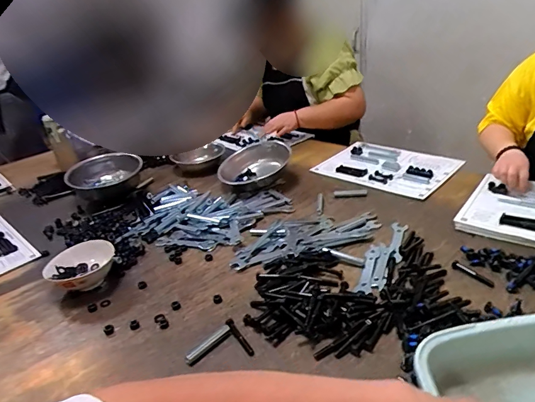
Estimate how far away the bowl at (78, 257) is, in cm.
84.9
